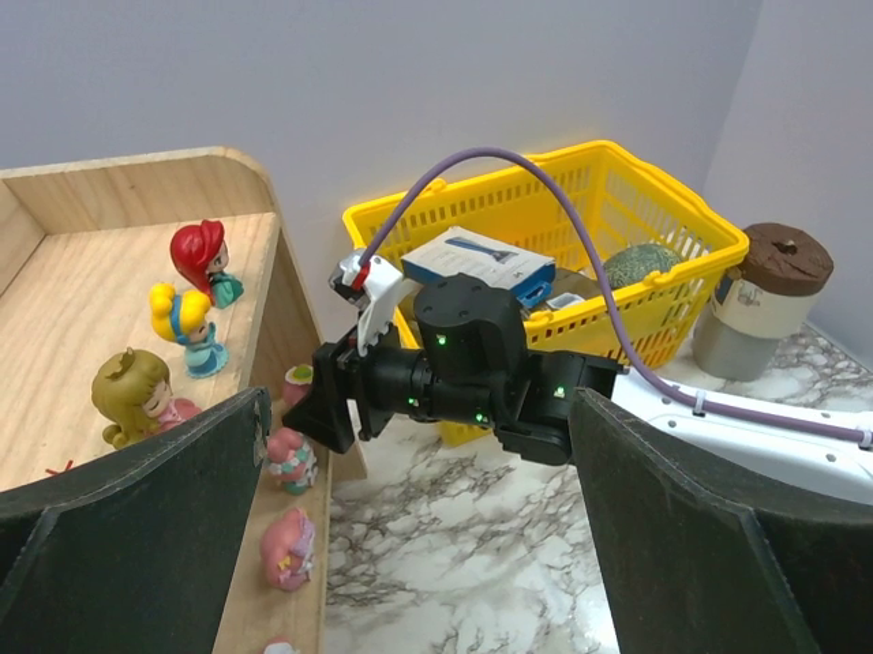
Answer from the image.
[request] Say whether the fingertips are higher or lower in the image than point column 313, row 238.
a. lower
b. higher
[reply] a
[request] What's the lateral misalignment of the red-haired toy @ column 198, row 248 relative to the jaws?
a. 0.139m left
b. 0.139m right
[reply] a
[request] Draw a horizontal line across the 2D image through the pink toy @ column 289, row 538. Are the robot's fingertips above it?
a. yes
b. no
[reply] a
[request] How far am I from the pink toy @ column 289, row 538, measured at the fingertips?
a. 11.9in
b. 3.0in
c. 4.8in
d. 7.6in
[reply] a
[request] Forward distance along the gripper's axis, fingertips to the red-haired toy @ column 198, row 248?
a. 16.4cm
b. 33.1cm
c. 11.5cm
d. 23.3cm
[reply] a
